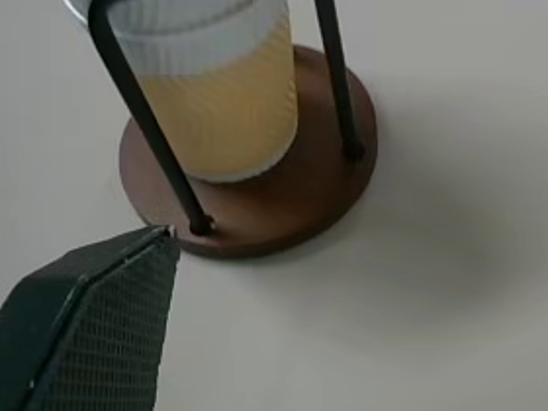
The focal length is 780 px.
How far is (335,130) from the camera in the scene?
0.977 feet

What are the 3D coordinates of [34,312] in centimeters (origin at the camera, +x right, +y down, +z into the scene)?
(-2.2, 1.0, 7.5)

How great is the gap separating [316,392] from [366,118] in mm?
107

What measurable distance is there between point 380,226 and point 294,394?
0.07 meters

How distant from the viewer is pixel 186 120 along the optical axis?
0.26m

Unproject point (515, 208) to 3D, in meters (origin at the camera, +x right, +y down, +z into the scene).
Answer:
(0.086, 0.001, 0.268)

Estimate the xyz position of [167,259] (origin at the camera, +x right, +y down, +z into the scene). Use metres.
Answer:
(-0.013, 0.007, 0.101)

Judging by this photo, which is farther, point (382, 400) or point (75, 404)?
point (382, 400)

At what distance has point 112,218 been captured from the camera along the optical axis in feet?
0.99

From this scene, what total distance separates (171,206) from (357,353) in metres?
0.09

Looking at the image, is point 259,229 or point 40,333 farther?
point 259,229

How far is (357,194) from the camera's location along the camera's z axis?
0.28 m

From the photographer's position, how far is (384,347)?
0.25 metres

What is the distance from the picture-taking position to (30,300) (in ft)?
0.25

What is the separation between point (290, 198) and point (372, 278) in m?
0.04

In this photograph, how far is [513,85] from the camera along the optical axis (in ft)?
0.97

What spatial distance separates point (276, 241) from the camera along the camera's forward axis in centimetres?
27.6

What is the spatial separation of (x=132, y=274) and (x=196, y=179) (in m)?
0.21

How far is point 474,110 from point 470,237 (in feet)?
0.18

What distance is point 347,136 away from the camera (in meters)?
0.28

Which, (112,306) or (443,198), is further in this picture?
(443,198)
